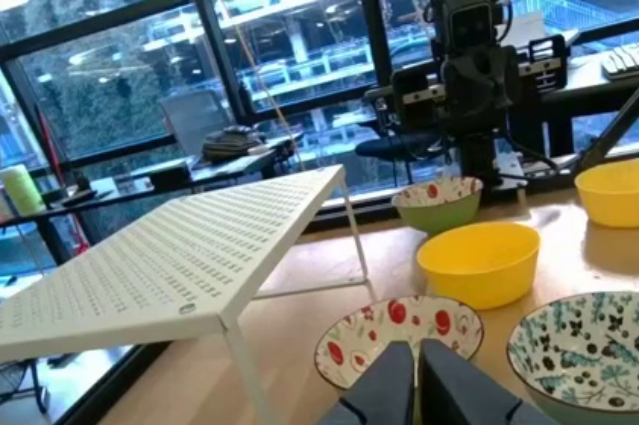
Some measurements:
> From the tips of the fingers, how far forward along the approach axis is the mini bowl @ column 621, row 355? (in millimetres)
194 millimetres ahead.
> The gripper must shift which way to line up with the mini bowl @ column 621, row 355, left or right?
The mini bowl @ column 621, row 355? right.
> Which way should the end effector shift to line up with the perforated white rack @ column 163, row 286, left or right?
Left for the perforated white rack @ column 163, row 286.
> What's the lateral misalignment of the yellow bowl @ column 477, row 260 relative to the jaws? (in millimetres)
Roughly 103 millimetres to the right for the yellow bowl @ column 477, row 260.
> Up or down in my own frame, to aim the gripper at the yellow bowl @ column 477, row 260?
In the tool frame, pointing straight at the yellow bowl @ column 477, row 260 requires the gripper to move down.
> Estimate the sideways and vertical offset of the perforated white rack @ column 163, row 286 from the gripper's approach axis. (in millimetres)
In the gripper's frame, pointing the fingers straight at the perforated white rack @ column 163, row 286 calls for a shift of 143 millimetres to the left and 55 millimetres down.
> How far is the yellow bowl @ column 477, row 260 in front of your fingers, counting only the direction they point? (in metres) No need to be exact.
Approximately 0.41 metres.
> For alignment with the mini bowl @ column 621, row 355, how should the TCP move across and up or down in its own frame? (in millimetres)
To line the gripper up with the mini bowl @ column 621, row 355 in its own frame, it should move 157 millimetres to the right and 106 millimetres down.
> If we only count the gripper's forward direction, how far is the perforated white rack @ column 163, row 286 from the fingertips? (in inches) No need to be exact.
8 inches ahead.
